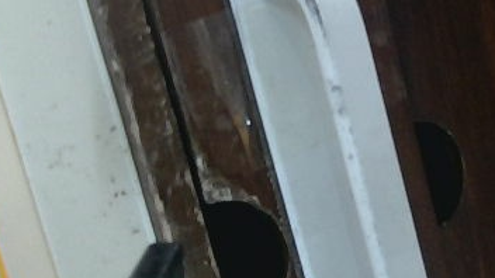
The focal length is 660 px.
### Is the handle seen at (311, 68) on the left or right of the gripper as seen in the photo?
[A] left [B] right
[A] left

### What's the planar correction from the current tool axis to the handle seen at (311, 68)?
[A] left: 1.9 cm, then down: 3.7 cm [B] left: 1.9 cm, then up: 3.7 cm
[B] left: 1.9 cm, then up: 3.7 cm

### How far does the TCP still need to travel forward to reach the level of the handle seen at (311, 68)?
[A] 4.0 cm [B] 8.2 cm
[A] 4.0 cm

